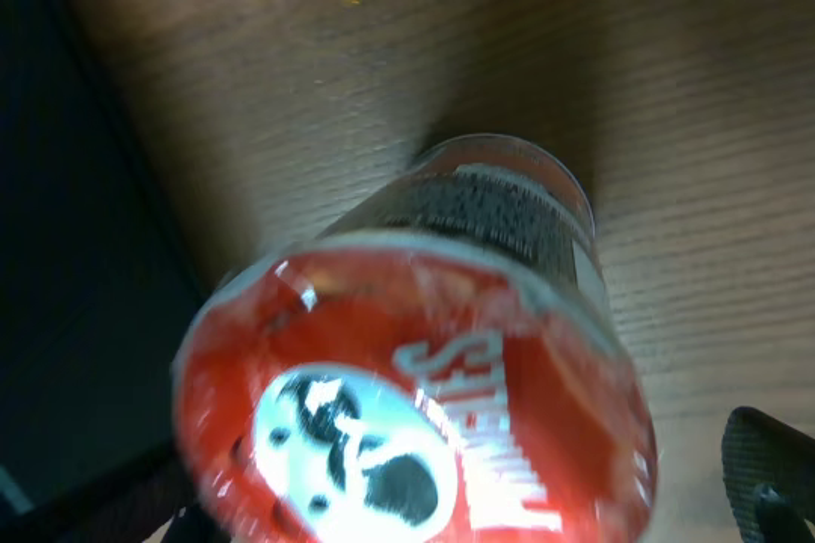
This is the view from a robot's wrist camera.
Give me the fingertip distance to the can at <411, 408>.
3.9cm

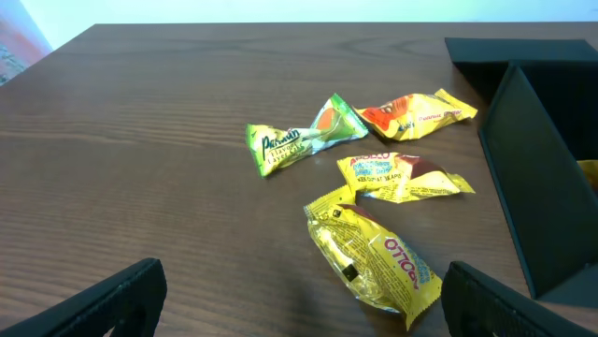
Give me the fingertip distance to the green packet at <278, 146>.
20.3cm

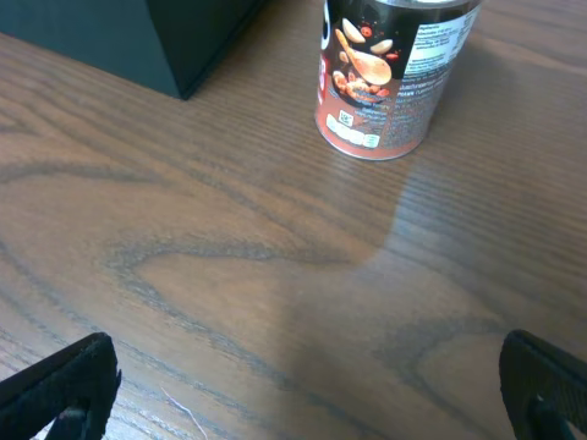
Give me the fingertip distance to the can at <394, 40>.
12.5cm

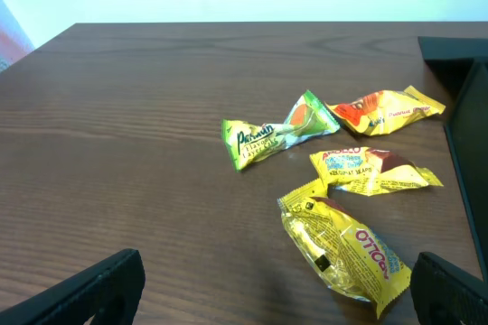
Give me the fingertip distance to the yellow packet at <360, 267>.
12.6cm

